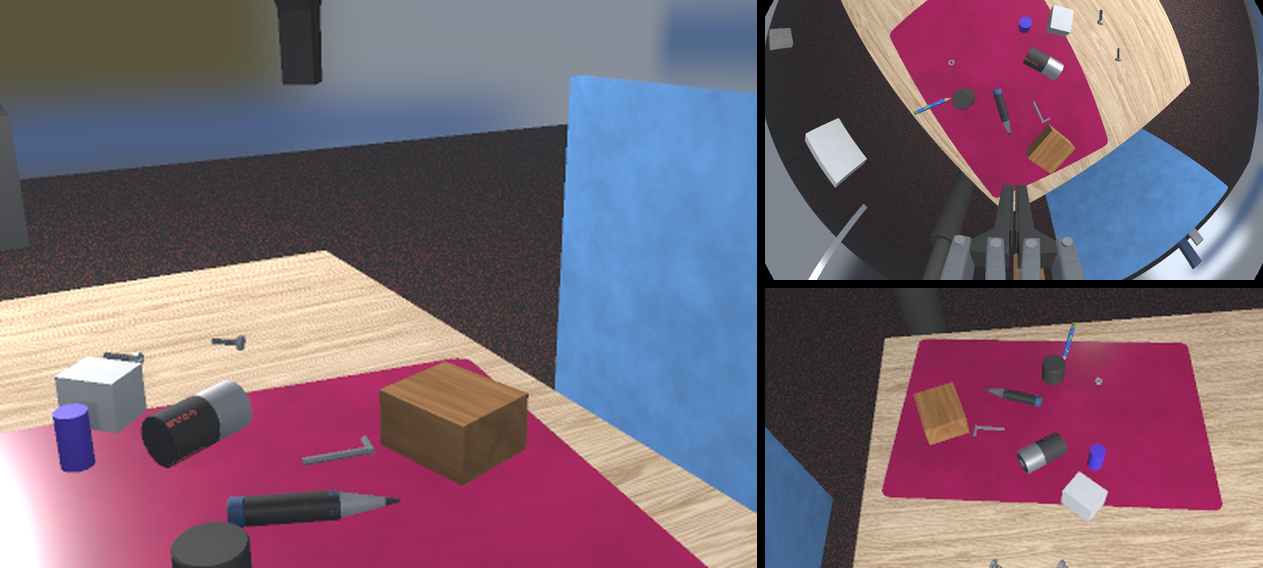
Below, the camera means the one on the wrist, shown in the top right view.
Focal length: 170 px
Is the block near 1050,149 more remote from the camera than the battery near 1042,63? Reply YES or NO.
YES.
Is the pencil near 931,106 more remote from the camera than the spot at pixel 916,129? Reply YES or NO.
NO.
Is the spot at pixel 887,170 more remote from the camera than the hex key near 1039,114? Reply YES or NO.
YES.
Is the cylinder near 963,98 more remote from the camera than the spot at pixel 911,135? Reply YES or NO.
NO.
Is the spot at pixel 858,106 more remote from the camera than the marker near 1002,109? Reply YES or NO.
YES.
